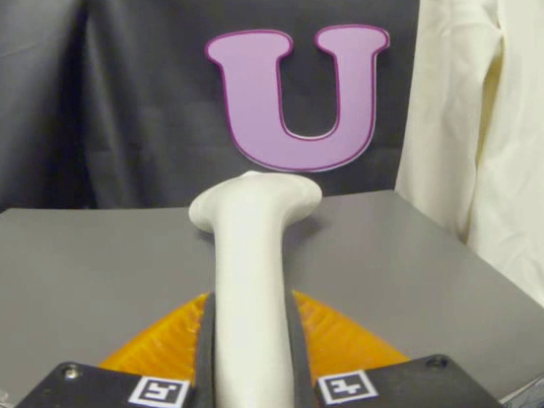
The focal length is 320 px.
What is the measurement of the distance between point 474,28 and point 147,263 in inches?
13.09

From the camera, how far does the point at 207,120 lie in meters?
0.551

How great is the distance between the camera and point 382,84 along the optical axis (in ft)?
1.629

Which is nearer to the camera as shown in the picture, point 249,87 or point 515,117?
point 515,117

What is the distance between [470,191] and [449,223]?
0.042 metres

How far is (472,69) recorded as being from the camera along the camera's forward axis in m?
0.179

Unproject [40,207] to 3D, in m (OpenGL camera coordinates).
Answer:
(-0.348, -0.019, -0.401)

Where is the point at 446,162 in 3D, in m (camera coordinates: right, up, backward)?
(0.144, 0.035, -0.236)

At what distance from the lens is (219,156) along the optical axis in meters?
0.583

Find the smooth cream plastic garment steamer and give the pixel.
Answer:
(252, 289)

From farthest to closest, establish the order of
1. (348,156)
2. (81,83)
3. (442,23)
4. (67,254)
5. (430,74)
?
(348,156)
(81,83)
(67,254)
(430,74)
(442,23)

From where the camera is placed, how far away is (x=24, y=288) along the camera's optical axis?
195mm

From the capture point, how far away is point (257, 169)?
59.6 centimetres

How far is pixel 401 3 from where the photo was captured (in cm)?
43.4

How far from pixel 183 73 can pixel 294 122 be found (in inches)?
8.69

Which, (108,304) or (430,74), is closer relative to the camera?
(108,304)

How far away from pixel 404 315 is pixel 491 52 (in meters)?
0.217

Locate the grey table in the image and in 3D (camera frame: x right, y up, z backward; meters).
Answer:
(60, 279), at (-0.167, -0.076, -0.215)

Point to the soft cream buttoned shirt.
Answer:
[534, 102]

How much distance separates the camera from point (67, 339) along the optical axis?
0.154 meters
